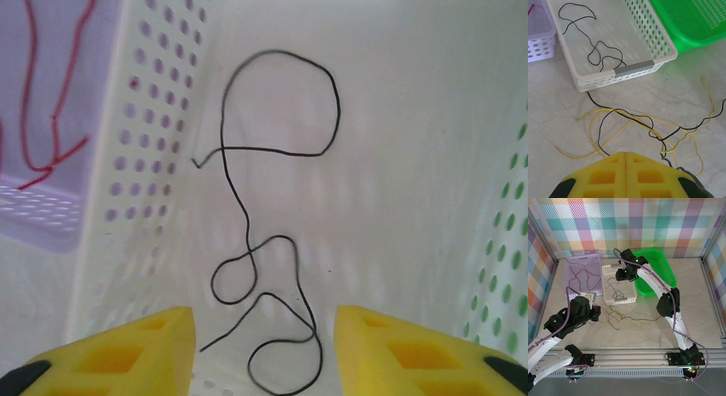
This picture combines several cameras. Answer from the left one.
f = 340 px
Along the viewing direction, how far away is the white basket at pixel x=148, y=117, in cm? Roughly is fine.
20 cm.

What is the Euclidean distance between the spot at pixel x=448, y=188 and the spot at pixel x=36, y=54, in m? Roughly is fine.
0.35 m.

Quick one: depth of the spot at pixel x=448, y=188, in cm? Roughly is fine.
19 cm.

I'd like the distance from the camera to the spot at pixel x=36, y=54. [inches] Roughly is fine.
12 in.

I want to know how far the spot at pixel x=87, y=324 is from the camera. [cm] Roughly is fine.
19 cm.

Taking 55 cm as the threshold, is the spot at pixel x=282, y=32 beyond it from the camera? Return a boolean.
False

